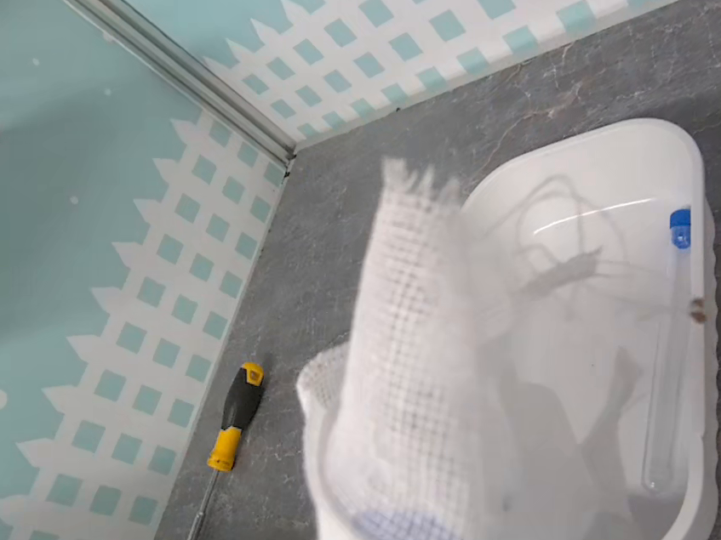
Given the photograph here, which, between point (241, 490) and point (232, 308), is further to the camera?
point (232, 308)

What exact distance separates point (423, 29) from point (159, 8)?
0.34m

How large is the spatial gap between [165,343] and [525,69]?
539 mm

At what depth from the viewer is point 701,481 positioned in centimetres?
23.4

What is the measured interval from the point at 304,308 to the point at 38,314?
0.31m

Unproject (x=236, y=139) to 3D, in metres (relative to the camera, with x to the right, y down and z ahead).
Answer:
(-0.183, -0.178, 0.863)

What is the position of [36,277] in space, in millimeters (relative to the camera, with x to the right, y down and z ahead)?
(-372, 9, 669)

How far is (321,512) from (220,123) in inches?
32.88

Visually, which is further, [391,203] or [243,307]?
[243,307]

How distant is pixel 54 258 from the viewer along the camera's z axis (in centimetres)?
68.3

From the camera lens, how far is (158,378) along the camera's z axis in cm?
75.1

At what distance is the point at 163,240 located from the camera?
774 millimetres

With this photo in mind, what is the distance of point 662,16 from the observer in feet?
1.50

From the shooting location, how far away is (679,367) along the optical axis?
0.32 m

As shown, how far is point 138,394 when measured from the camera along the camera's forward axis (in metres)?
0.73

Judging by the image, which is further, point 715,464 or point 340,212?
point 340,212

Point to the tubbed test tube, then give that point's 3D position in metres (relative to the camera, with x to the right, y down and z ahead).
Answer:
(669, 353), at (0.184, 0.046, 0.332)

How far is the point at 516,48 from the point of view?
0.61 m
